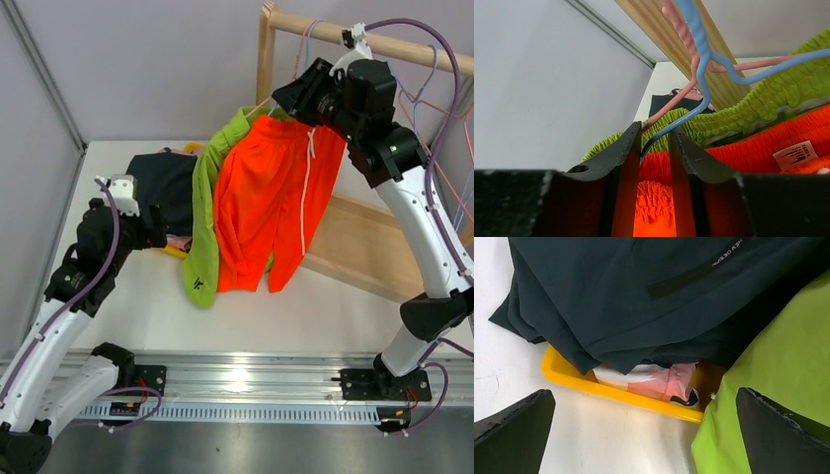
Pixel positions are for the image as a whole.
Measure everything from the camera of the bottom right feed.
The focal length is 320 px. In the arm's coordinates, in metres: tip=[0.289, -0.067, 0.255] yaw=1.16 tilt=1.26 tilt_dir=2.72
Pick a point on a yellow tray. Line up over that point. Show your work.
Yellow tray: pixel (621, 392)
Where the gripper would land: (640, 450)
Offset right in the image ≈ -0.021 m
Offset up in the image ≈ 0.055 m
Image right, in the arm's axes = (cos(yaw), sin(yaw)) = (cos(1.16), sin(1.16)) = (0.399, 0.917)
Image up, in the arm's axes = (-sin(yaw), cos(yaw)) = (-0.917, 0.399)
Move = offset right × image right + offset up × image up = -0.021 × (0.399, 0.917) + 0.055 × (-0.917, 0.399) = (-0.059, 0.003) m
Goal = tip + move = (0.289, -0.067) + (-0.059, 0.003) = (0.230, -0.064) m
Length of the move = √((-0.059)² + 0.003²) = 0.059 m
Already lined up (within 0.02 m)? 0.059 ≥ 0.02, so no
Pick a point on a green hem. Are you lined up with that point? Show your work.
Green hem: pixel (818, 357)
Where the gripper would land: (640, 450)
Offset right in the image ≈ 0.111 m
Offset up in the image ≈ 0.036 m
Image right, in the arm's axes = (cos(yaw), sin(yaw)) = (cos(1.16), sin(1.16)) = (0.399, 0.917)
Image up, in the arm's axes = (-sin(yaw), cos(yaw)) = (-0.917, 0.399)
Move = offset right × image right + offset up × image up = 0.111 × (0.399, 0.917) + 0.036 × (-0.917, 0.399) = (0.011, 0.116) m
Goal = tip + move = (0.289, -0.067) + (0.011, 0.116) = (0.300, 0.049) m
Length of the move = √(0.011² + 0.116²) = 0.117 m
Lined up (within 0.02 m)? 0.117 ≥ 0.02, so no
